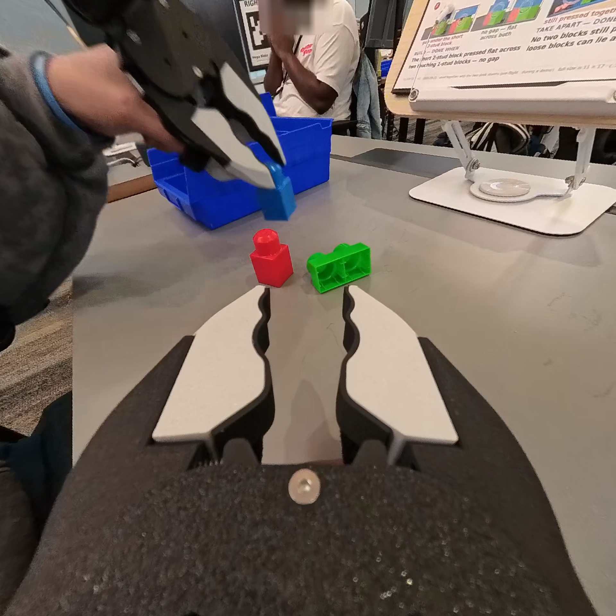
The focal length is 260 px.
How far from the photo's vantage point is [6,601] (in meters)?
0.190

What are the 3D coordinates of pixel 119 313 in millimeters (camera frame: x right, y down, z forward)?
(-216, 7, 296)

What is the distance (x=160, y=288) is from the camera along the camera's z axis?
323 millimetres

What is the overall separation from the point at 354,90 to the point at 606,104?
4.539 feet

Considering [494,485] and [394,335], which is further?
[394,335]

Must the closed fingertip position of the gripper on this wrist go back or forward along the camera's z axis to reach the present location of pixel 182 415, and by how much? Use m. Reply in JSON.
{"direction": "back", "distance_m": 0.077}

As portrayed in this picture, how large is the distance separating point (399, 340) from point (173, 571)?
0.260 ft

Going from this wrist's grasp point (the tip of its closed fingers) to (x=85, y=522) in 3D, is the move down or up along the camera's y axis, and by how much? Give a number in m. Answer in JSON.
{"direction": "down", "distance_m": 0.049}

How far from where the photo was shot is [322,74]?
1122 millimetres

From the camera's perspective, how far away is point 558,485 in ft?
0.448

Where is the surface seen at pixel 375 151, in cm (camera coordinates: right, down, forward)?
(16.6, -38.3, 63.5)

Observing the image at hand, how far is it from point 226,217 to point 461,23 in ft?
1.237

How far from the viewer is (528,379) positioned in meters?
0.180

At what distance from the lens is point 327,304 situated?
26.3 cm

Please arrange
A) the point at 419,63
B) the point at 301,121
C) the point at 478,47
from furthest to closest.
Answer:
the point at 301,121
the point at 419,63
the point at 478,47

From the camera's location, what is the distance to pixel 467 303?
238mm

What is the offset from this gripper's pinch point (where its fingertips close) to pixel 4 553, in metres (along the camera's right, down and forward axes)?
(-0.242, 0.205, 0.062)

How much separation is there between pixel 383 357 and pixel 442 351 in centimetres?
14.8

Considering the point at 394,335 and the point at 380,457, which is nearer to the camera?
the point at 380,457

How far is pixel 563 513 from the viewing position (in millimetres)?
129

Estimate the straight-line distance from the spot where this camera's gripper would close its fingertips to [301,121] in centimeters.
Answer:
51.9

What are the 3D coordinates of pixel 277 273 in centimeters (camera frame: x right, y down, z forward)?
(-3.3, -3.7, 28.0)

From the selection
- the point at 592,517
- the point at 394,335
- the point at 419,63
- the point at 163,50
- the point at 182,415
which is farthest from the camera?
the point at 419,63

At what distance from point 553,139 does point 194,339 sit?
2.862m

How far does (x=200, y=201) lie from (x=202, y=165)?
15.0 cm

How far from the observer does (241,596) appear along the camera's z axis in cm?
3.7

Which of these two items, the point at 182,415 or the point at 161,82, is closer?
the point at 182,415
